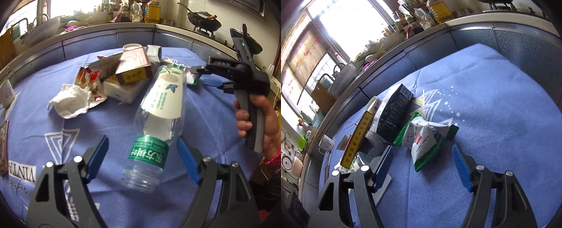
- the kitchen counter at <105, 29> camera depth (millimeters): 537
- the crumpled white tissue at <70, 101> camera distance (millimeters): 162
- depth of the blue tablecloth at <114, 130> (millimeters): 164
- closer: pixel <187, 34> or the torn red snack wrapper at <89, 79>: torn red snack wrapper at <89, 79>
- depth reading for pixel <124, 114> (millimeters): 185
